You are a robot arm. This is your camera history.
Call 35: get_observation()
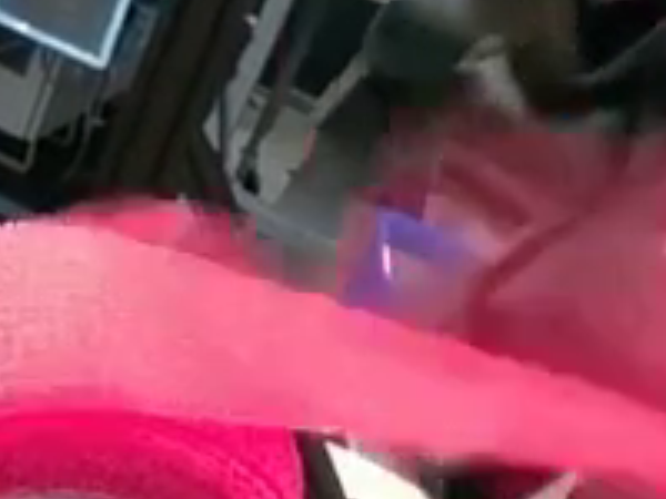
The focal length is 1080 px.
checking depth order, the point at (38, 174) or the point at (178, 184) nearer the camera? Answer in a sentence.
Of the point at (38, 174) and the point at (178, 184), the camera is closer to the point at (178, 184).

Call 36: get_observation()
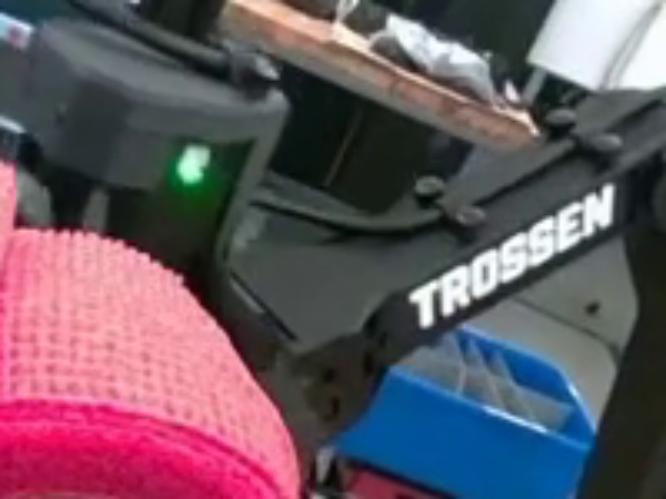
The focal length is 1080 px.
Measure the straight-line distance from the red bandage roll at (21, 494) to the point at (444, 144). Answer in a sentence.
From the red bandage roll at (21, 494) to the point at (444, 144) it is 311.6 centimetres.

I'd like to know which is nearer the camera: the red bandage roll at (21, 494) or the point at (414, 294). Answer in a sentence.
Out of the red bandage roll at (21, 494) and the point at (414, 294), closest to the camera is the red bandage roll at (21, 494).

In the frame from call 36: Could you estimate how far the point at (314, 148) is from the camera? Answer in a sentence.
The range from the camera to the point at (314, 148) is 346.6 centimetres.

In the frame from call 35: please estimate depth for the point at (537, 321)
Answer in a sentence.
The depth of the point at (537, 321) is 21.3 centimetres.

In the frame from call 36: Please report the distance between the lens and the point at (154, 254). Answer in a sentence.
The point at (154, 254) lies at roughly 31.0 centimetres from the camera.

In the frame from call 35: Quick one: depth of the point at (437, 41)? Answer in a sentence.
The camera depth at the point at (437, 41) is 28.7 centimetres.

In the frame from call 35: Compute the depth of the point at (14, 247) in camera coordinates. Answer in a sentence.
The distance from the camera to the point at (14, 247) is 10.8 centimetres.

